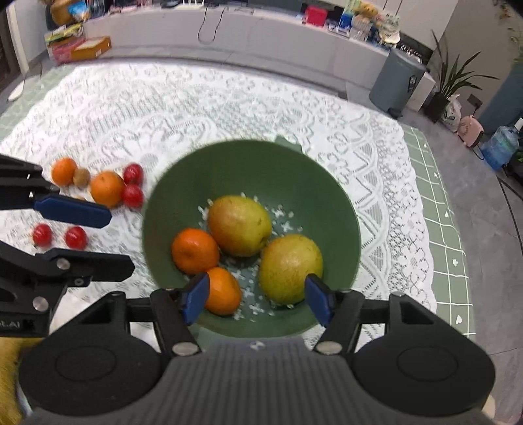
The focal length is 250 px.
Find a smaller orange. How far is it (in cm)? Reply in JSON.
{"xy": [224, 300], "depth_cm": 20.8}
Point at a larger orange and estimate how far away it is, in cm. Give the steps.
Position in the image: (195, 253)
Edge pixels: (173, 261), (214, 240)
Size in pixels = sqrt((214 - 173)^2 + (261 - 240)^2) = 46 px
Physical size: about 4.5 cm
Depth = focal length * physical size / size in pixels = 250 * 4.5 / 46 = 24.5 cm
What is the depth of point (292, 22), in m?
1.176
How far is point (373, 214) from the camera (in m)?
0.332
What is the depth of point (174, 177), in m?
0.228
